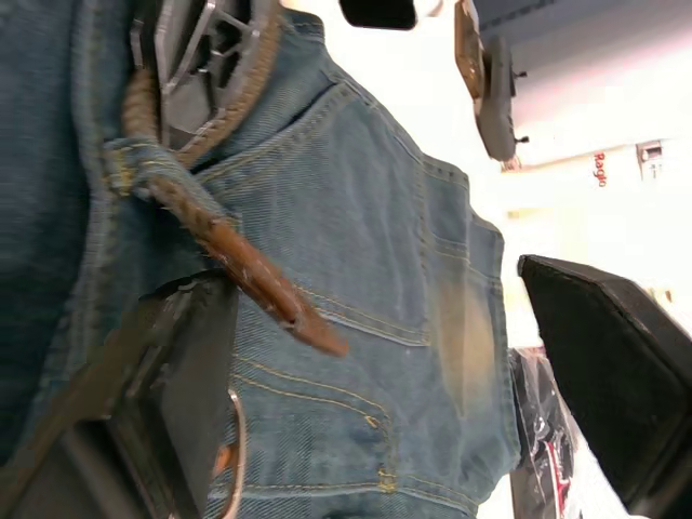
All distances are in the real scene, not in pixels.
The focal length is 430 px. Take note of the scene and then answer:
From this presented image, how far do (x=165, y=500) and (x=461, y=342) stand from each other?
1.092ft

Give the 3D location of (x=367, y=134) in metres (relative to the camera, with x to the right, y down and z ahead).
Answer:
(0.014, -0.077, 0.265)

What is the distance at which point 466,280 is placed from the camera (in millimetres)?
399

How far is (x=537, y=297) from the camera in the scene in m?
0.097

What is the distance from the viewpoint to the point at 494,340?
46.1 centimetres

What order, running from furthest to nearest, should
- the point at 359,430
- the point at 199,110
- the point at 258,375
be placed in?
the point at 359,430 → the point at 258,375 → the point at 199,110

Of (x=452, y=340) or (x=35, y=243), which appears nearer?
(x=35, y=243)

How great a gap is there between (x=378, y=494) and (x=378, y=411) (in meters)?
0.040

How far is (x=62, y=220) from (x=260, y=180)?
81 mm

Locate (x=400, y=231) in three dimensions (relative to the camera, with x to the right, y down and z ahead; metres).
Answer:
(0.038, -0.017, 0.294)

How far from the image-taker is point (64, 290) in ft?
0.326

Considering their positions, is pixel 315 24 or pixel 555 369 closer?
pixel 555 369

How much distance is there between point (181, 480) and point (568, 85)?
92.7cm

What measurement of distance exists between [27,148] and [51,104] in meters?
0.014

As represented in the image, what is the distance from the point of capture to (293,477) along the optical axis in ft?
0.526

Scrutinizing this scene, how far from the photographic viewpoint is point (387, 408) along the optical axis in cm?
23.5

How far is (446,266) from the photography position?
14.30 inches

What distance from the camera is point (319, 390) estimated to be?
0.185 m

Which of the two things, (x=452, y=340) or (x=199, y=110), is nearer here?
(x=199, y=110)

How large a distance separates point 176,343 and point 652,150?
660 millimetres

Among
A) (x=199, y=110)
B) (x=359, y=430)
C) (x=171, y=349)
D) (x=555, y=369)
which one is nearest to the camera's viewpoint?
(x=171, y=349)

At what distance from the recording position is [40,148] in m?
0.100

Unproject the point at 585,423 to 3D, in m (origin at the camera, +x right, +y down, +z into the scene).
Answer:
(0.045, 0.031, 0.078)
